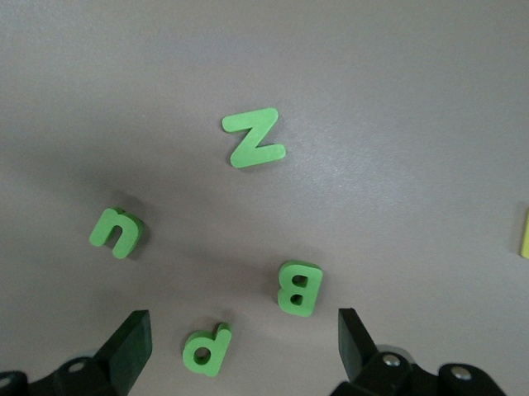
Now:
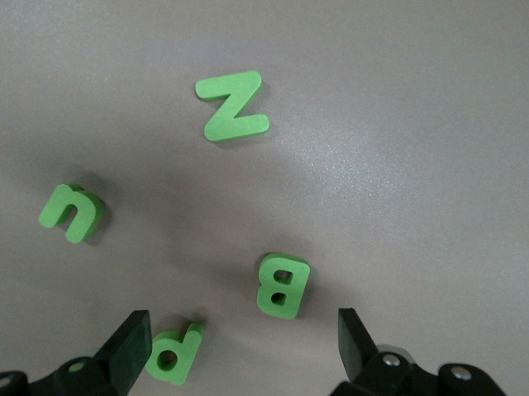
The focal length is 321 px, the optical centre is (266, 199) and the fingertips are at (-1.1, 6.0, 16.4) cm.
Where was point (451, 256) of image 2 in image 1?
[441, 258]
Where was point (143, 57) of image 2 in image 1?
[175, 97]
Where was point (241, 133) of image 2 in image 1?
[262, 160]
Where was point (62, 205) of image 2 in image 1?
[109, 227]
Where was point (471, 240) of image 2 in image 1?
[458, 243]
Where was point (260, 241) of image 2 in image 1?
[279, 250]
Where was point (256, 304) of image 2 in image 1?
[277, 305]
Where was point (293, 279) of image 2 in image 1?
[308, 282]
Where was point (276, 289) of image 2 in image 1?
[294, 292]
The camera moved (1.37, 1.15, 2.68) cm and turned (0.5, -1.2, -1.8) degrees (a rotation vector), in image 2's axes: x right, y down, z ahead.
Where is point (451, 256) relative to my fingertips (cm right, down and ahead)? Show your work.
In image 1: (441, 258)
Lens distortion: small
Corrected for the turn = (441, 258) rotated by (-0.5, 1.2, 1.8) degrees = (448, 267)
Disparity in y = 267 - 256 = 11 px
Pixels from centre = 267 - 199 = 68 px
Depth = (focal length * move down - pixels from centre * move ahead) / disparity = (321 * 1.15 - 68 * 2.68) / 11 = (369.15 - 182.24) / 11 = 186.91 / 11 = 17.0 cm
Right of the camera = (x - centre x) * depth / focal length = (451 - 266) * 17.0 / 321 = 9.8 cm
Down from the camera = (y - centre y) * depth / focal length = (256 - 199) * 17.0 / 321 = 3.0 cm
From the fingertips = (right, down, depth) - fingertips = (9.8, 3.0, 17.0) - (-1.1, 6.0, 16.4) = (10.9, -3.0, 0.6) cm
Between the fingers? no
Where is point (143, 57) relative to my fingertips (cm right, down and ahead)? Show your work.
In image 1: (175, 97)
Lens distortion: small
Corrected for the turn = (175, 97) rotated by (-0.5, 1.2, 1.8) degrees = (186, 98)
Disparity in x = 186 - 143 = 43 px
Pixels from centre = 186 - 266 = -80 px
Depth = (focal length * move right - pixels from centre * move ahead) / disparity = (321 * 1.37 - (-80) * 2.68) / 43 = (439.77 - (-214.4)) / 43 = 654.17 / 43 = 15.2 cm
Right of the camera = (x - centre x) * depth / focal length = (143 - 266) * 15.2 / 321 = -5.8 cm
Down from the camera = (y - centre y) * depth / focal length = (57 - 199) * 15.2 / 321 = -6.7 cm
From the fingertips = (right, down, depth) - fingertips = (-5.8, -6.7, 15.2) - (-1.1, 6.0, 16.4) = (-4.7, -12.7, -1.2) cm
Between the fingers? no
